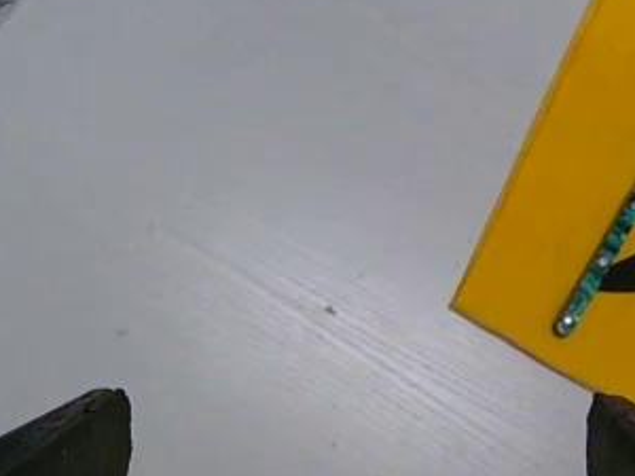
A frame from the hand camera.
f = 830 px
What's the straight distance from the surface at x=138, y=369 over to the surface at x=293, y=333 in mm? Approx. 90 mm.
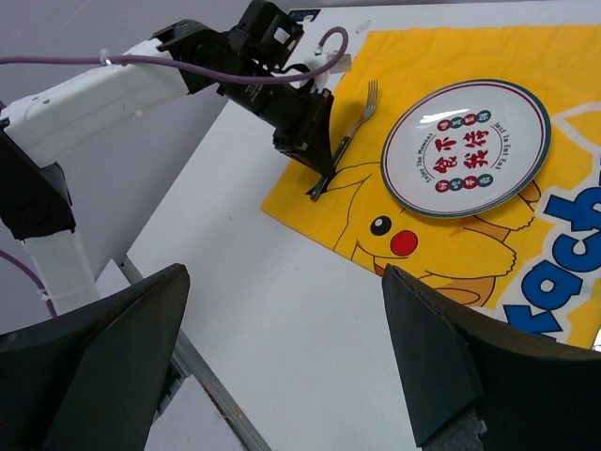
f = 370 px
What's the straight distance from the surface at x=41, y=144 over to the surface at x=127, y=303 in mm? Approx. 372 mm.
